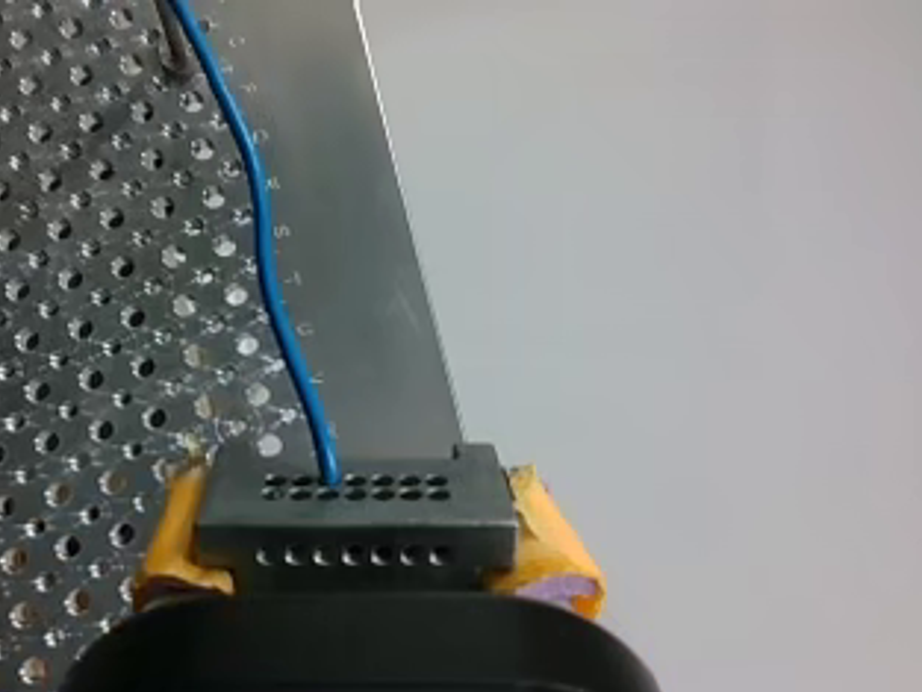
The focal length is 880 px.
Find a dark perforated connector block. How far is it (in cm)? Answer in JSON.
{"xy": [410, 528], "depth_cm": 10.8}
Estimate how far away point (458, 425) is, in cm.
33.3
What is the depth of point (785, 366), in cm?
34.4
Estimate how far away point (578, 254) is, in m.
0.35
